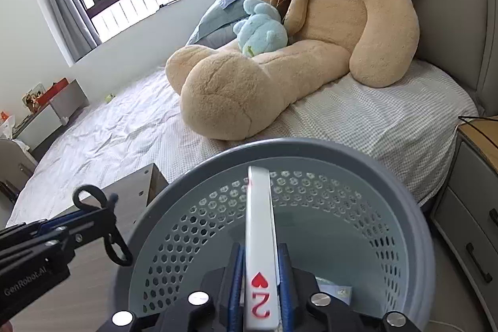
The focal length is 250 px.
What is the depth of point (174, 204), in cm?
25.4
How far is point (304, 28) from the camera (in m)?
0.598
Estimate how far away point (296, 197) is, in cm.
27.8
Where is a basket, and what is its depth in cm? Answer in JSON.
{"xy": [409, 211], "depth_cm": 14.3}
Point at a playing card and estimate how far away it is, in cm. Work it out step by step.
Position in the image: (260, 227)
Edges: (245, 252), (277, 252)
Size in the image = 277 - 245 = 32 px
Actual size ≈ 1.5 cm
Depth = focal length * actual size / size in the image = 250 * 1.5 / 32 = 11.7 cm
